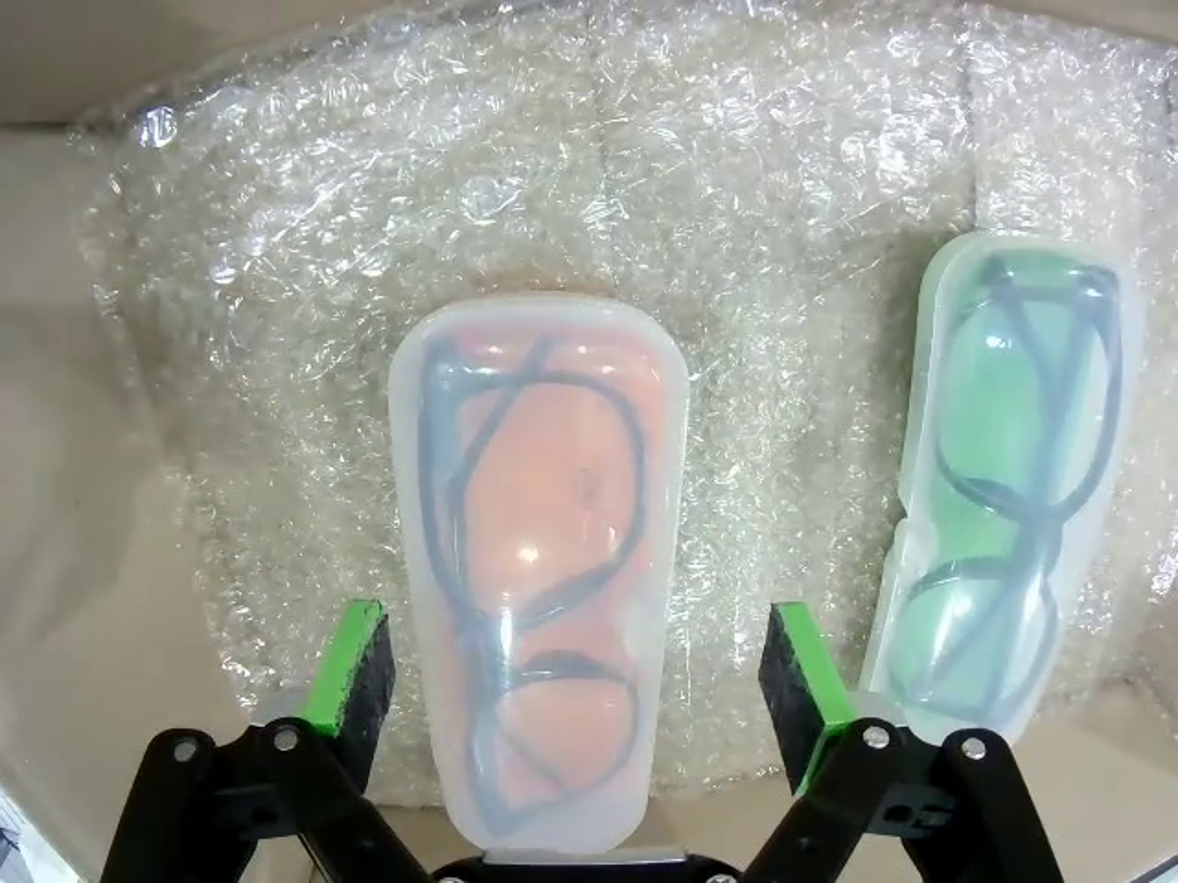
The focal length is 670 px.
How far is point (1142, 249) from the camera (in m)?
0.14
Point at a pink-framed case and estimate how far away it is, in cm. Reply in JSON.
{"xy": [538, 607], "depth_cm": 16.5}
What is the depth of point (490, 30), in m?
0.12
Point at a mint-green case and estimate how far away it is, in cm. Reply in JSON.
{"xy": [1004, 497], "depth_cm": 14.6}
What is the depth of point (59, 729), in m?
0.10
